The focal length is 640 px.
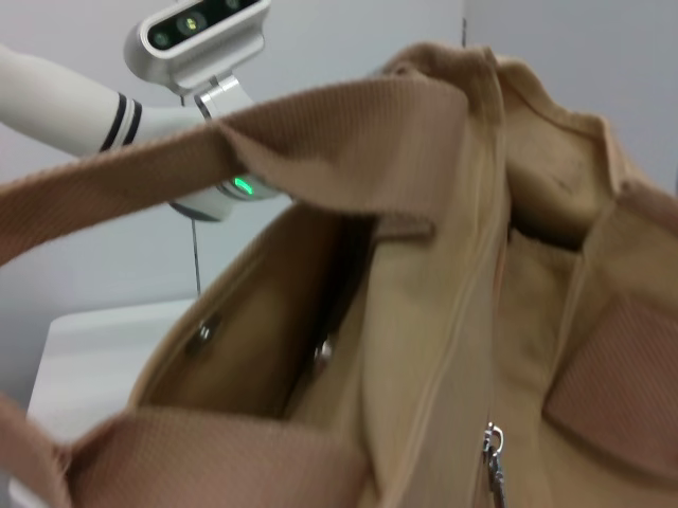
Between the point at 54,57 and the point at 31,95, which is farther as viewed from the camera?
the point at 54,57

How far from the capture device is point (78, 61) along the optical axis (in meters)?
0.77

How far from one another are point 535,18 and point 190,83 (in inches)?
21.25

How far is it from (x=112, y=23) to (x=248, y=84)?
0.17 m

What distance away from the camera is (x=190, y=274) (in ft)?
2.92

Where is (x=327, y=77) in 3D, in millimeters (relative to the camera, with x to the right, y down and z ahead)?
(-25, -245, 886)

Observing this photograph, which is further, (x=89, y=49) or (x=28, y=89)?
(x=89, y=49)

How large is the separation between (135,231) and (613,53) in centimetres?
61.1

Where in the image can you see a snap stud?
(202,334)

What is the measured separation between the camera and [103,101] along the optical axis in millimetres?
483

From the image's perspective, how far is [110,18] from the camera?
77.1 centimetres

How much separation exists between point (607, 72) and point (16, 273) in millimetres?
733

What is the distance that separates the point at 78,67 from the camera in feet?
2.54

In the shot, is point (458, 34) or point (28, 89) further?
point (458, 34)

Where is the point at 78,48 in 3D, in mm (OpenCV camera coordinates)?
(-317, -246, 768)

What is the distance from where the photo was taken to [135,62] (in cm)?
38.1

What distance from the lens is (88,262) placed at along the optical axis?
2.738 feet

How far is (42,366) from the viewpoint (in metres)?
0.71
